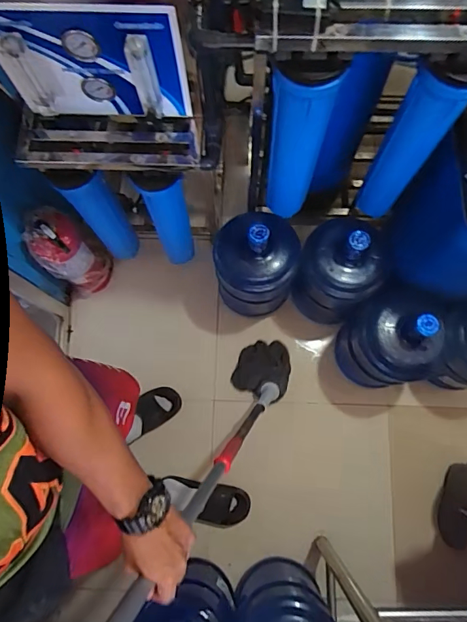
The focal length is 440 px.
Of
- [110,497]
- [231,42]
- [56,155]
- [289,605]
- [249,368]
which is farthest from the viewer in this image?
[249,368]

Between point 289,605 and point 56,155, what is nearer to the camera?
point 56,155

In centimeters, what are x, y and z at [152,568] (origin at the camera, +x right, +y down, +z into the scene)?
(-10.0, 31.7, 54.6)

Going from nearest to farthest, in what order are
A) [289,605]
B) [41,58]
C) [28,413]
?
[28,413] → [41,58] → [289,605]

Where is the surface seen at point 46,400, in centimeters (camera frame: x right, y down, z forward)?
(-18.2, 8.7, 43.1)

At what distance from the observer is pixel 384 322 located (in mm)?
1182

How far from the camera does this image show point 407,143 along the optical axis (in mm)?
870

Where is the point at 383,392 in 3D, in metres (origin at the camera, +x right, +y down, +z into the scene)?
(0.521, 0.283, 1.537)

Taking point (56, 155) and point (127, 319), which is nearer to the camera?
point (56, 155)

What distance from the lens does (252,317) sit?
157.3 cm

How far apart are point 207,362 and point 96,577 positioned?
74.1 centimetres

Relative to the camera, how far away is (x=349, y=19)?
648 millimetres

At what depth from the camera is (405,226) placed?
3.754 ft

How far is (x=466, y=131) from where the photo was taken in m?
0.946

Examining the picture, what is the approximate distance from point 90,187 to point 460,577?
1.526 m

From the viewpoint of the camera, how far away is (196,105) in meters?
0.936

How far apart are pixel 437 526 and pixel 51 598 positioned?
4.160 ft

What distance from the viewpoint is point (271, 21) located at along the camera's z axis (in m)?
0.622

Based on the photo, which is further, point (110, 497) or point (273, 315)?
point (273, 315)

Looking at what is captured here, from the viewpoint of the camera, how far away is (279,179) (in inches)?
37.86

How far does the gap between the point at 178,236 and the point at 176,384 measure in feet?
1.640

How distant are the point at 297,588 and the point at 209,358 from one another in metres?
0.729

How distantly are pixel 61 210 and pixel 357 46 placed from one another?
35.36 inches
